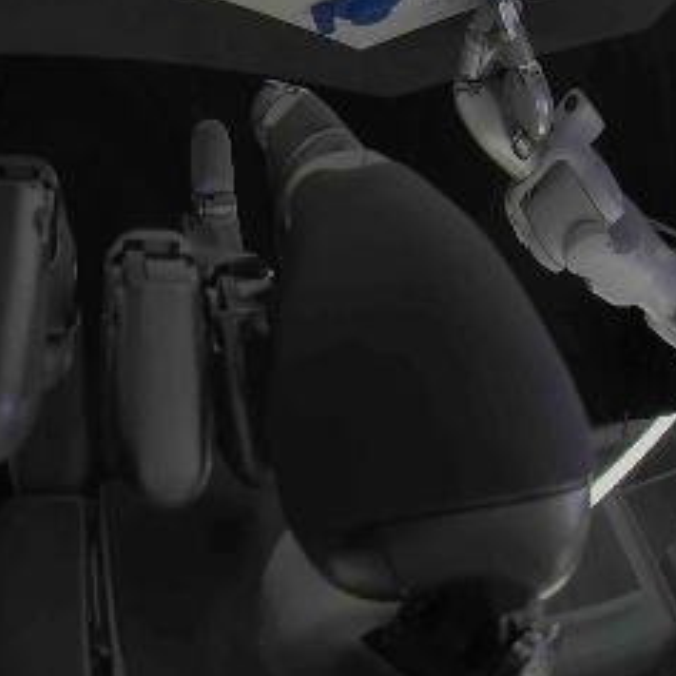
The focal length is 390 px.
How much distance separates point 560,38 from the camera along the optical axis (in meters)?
0.518

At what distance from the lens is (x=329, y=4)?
0.265 meters

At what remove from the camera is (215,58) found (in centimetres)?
33.3

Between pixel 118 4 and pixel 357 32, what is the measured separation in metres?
0.264

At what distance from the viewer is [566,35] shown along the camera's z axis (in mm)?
501

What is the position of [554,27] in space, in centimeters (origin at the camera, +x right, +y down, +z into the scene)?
(34.7, -35.2, 45.0)

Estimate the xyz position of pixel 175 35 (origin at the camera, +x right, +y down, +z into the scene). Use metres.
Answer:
(-0.139, -0.202, 0.261)

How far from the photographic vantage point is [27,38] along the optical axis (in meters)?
0.176

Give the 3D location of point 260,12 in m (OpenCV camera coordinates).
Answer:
(-0.063, -0.218, 0.267)

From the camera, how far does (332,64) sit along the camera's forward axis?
1.495 ft

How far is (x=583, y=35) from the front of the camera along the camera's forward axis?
0.508 metres

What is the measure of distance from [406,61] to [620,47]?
0.990 m

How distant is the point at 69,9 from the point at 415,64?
51.6 cm

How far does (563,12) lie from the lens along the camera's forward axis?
39.0cm

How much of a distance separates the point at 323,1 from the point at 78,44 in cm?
20.8

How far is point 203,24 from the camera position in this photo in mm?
259
